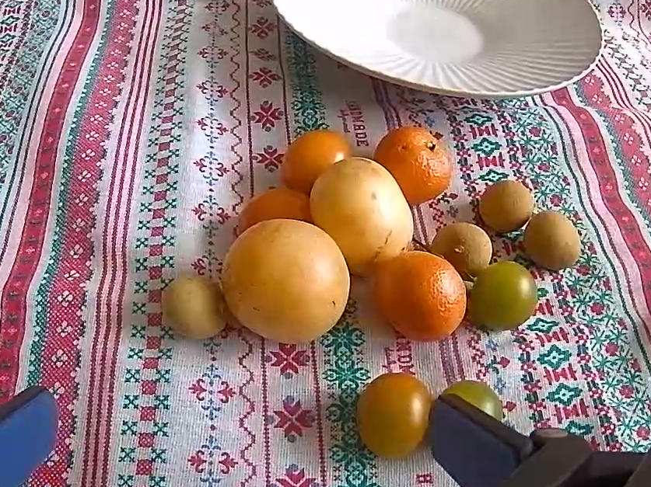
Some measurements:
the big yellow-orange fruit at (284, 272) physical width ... 49 millimetres
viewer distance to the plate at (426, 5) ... 355 millimetres
